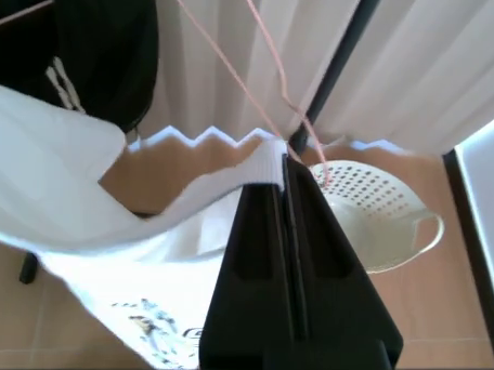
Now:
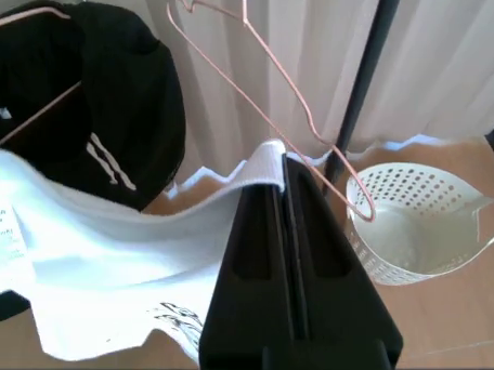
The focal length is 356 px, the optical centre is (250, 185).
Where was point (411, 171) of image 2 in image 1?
[368, 173]
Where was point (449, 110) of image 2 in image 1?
[415, 123]
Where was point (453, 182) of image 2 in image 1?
[403, 191]
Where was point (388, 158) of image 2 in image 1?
[350, 156]
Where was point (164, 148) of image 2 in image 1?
[130, 94]
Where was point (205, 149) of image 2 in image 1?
[175, 109]
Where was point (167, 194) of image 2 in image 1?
[128, 145]
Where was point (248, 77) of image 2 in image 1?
[232, 44]
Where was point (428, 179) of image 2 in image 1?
[382, 183]
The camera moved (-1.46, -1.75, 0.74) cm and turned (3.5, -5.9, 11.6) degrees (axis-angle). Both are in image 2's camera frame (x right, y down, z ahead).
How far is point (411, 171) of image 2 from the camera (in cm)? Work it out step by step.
In image 1: (368, 173)
Lens distortion: small
With the camera's turn undone = (368, 173) rotated by (-3.5, 5.9, -11.6) degrees = (407, 166)
Shift in y = 166 - 171 = -5 px, too small to triangulate
Depth by eye ~ 123.0 cm
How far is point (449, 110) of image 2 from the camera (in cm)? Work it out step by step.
In image 1: (415, 123)
Lens distortion: small
With the camera's turn undone = (415, 123) rotated by (-3.5, 5.9, -11.6) degrees = (445, 105)
Shift in y = 105 - 110 = -5 px, too small to triangulate
Depth by eye ~ 138.0 cm
